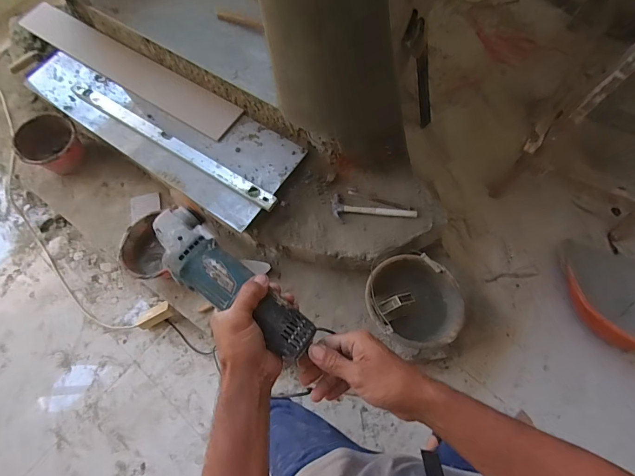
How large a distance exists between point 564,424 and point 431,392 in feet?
4.045

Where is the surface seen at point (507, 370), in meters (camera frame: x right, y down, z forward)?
(0.683, 0.476, 1.286)

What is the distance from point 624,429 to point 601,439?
3.54 inches

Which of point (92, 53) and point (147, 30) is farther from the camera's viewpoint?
point (92, 53)

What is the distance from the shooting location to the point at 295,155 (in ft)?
4.040

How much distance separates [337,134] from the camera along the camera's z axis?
3.399 ft

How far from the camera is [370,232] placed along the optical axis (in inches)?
46.06

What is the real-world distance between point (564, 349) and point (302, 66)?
1.326 m

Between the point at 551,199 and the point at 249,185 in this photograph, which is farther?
the point at 551,199

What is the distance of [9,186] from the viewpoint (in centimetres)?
166.7

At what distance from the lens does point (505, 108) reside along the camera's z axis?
1685 millimetres

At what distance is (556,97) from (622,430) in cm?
122.2

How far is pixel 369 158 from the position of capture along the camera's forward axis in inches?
48.67

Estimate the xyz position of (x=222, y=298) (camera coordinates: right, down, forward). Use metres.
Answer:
(-0.112, 0.072, 0.423)

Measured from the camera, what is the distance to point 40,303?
1.504 metres

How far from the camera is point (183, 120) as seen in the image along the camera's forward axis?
130.7 centimetres

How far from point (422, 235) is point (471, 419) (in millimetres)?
882

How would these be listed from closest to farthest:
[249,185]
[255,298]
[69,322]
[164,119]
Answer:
[255,298], [249,185], [164,119], [69,322]

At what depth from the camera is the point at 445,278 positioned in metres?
1.088

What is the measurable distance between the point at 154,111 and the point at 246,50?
42.8 cm

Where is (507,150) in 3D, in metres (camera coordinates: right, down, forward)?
(0.793, -0.364, 1.493)

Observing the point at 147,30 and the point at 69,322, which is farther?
the point at 69,322

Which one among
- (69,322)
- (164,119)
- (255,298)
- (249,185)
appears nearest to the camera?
(255,298)
